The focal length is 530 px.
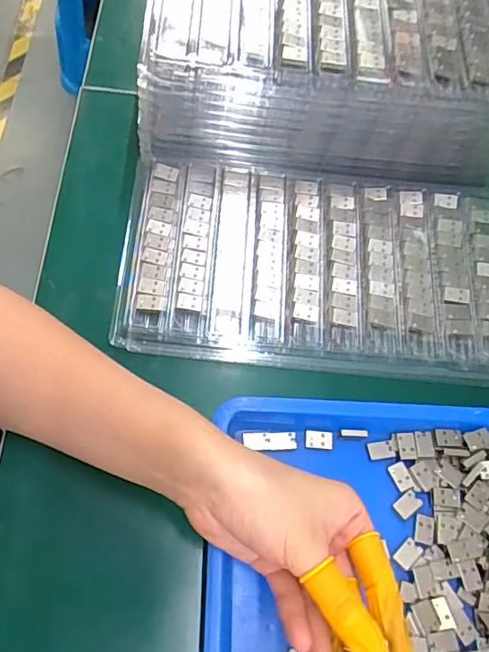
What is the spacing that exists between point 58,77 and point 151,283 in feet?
4.43

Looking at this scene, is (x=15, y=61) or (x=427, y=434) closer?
(x=427, y=434)

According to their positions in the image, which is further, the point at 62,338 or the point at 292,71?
the point at 292,71

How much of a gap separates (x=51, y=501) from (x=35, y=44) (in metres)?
1.54

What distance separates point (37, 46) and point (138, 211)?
1368mm

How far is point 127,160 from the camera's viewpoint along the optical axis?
0.45 meters

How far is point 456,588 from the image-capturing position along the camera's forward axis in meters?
0.32

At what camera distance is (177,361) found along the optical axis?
0.38 m

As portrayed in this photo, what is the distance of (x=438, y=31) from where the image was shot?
0.42 m

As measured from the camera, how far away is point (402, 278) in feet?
1.33

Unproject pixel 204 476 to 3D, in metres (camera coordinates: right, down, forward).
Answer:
(-0.021, 0.077, 0.261)

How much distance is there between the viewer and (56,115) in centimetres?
145.4

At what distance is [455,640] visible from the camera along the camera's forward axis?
30.7cm

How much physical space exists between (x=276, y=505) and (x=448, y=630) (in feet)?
0.50

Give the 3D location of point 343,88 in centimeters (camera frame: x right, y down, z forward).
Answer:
(6.9, -16.6, 38.6)

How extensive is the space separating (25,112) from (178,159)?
49.13 inches

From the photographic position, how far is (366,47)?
40.7cm

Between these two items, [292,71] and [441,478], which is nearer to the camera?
[441,478]

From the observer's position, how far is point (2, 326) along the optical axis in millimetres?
307

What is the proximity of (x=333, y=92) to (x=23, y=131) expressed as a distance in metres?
1.26

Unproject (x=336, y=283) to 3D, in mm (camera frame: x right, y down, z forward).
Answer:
(68, -31, 397)

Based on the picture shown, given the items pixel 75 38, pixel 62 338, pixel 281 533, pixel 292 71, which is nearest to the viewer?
pixel 281 533

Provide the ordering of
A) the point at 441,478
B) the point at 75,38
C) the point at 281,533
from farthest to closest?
the point at 75,38 → the point at 441,478 → the point at 281,533
